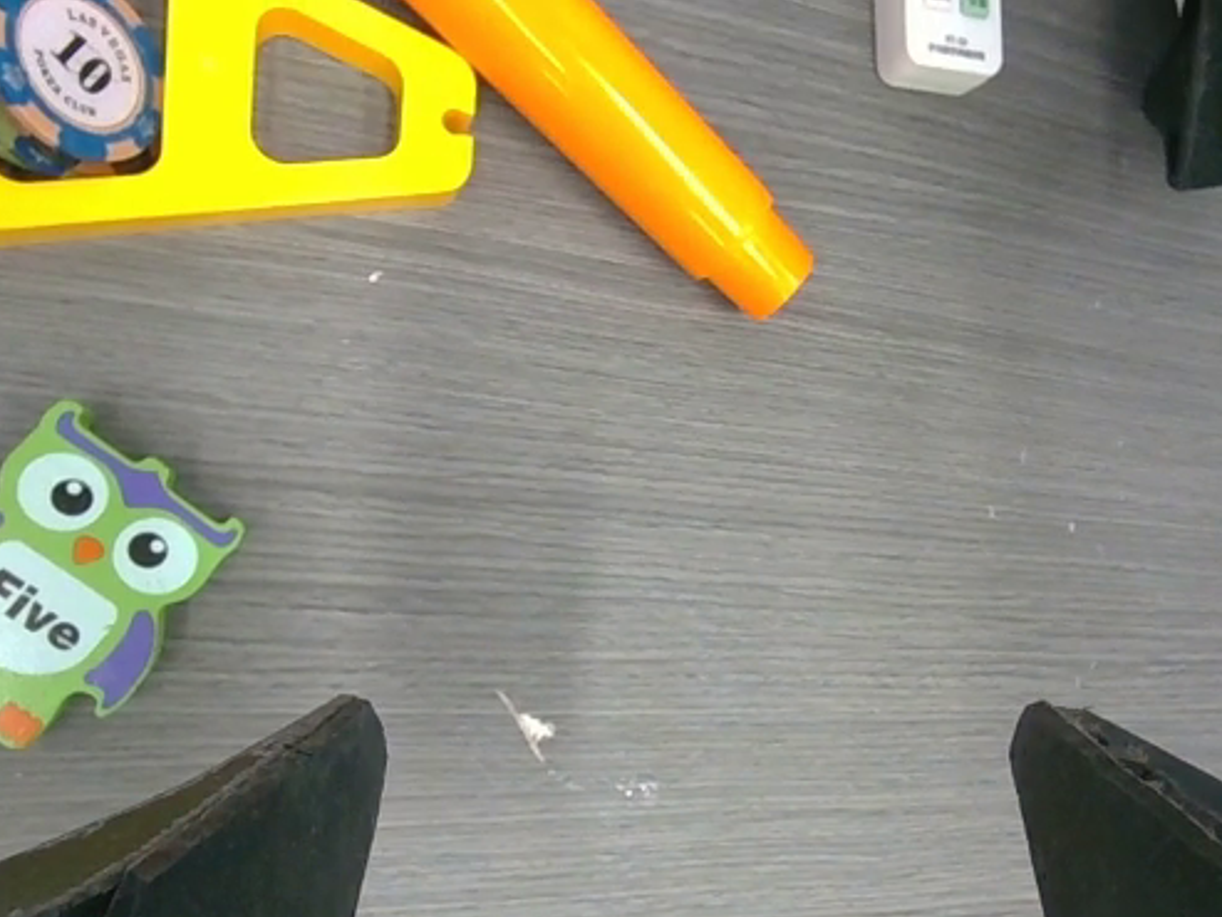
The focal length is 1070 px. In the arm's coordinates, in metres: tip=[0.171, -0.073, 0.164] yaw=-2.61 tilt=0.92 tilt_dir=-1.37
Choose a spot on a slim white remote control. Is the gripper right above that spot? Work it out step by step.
Slim white remote control: at (933, 60)
Going straight down, the gripper lands at: (495, 648)
Gap right in the picture ≈ 0.127 m
Gap up in the picture ≈ 0.176 m
Picture right, in the arm's axes = (cos(yaw), sin(yaw)) = (cos(-2.61), sin(-2.61)) = (-0.862, -0.507)
Picture up, in the arm's axes = (-sin(yaw), cos(yaw)) = (0.507, -0.862)
Move = gap right × picture right + gap up × picture up = 0.127 × (-0.862, -0.507) + 0.176 × (0.507, -0.862) = (-0.020, -0.216) m
Goal = tip + move = (0.171, -0.073) + (-0.020, -0.216) = (0.151, -0.289) m
Distance to move = √((-0.020)² + (-0.216)²) = 0.217 m
Lined up (within 0.02 m)? 0.217 ≥ 0.02, so no
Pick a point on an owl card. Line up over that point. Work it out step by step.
Owl card: at (48, 568)
Going straight down, the gripper lands at: (495, 648)
Gap right in the picture ≈ -0.102 m
Gap up in the picture ≈ 0.022 m
Picture right, in the arm's axes = (cos(yaw), sin(yaw)) = (cos(-2.61), sin(-2.61)) = (-0.862, -0.507)
Picture up, in the arm's axes = (-sin(yaw), cos(yaw)) = (0.507, -0.862)
Move = gap right × picture right + gap up × picture up = -0.102 × (-0.862, -0.507) + 0.022 × (0.507, -0.862) = (0.099, 0.033) m
Goal = tip + move = (0.171, -0.073) + (0.099, 0.033) = (0.270, -0.040) m
Distance to move = √(0.099² + 0.033²) = 0.104 m
Lined up before moving (within 0.02 m)? 0.104 ≥ 0.02, so no
